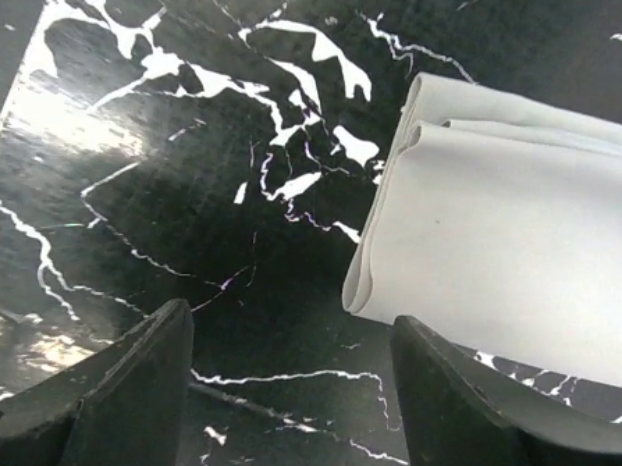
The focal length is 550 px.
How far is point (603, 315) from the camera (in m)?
0.187
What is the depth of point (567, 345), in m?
0.187
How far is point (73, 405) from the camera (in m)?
0.082
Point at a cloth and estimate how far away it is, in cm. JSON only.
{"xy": [554, 238], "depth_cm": 17.6}
